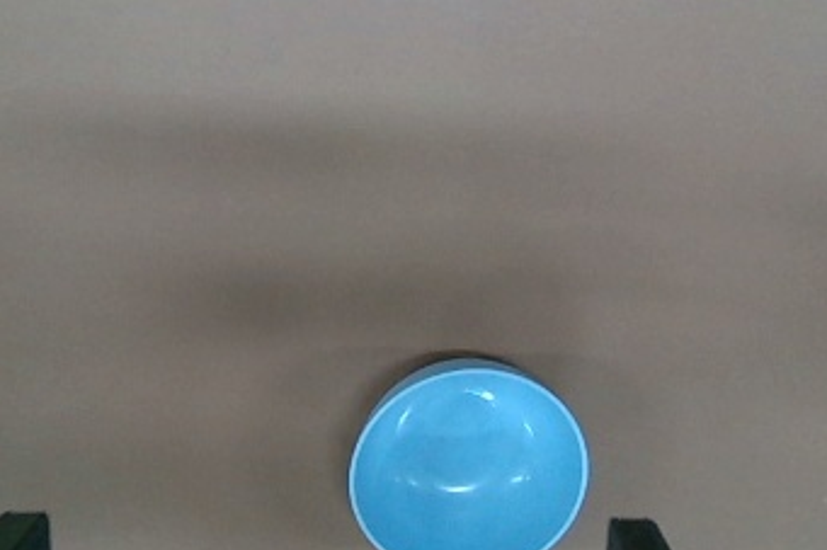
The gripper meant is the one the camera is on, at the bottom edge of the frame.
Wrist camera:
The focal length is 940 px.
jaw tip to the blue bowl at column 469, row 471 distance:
42.1 cm
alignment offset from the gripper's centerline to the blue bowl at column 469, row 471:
right by 5.5 cm, down by 14.7 cm
